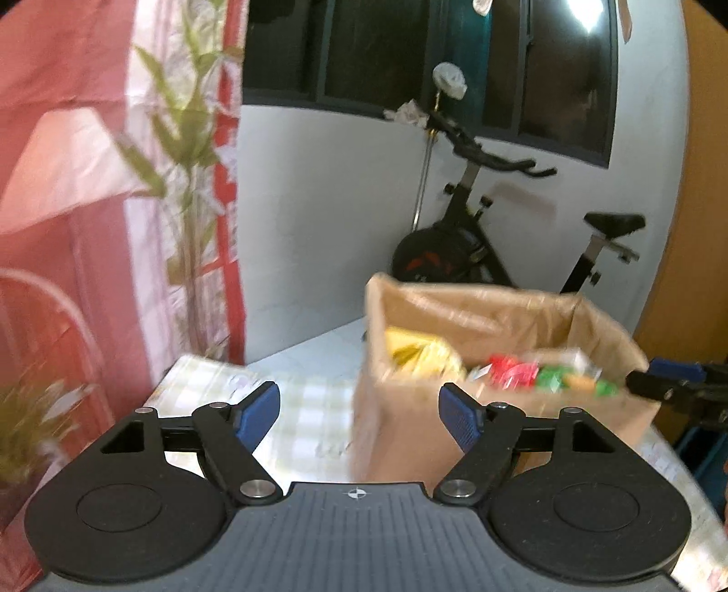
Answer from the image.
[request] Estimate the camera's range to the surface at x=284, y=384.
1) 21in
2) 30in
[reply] 1
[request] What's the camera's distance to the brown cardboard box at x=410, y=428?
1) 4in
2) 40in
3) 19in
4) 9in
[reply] 4
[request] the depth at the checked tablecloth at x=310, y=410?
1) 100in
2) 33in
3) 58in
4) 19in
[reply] 4
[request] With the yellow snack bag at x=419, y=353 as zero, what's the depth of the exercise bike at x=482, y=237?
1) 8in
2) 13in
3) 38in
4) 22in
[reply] 3
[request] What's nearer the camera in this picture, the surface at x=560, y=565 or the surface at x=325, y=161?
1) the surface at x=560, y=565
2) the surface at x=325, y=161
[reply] 1
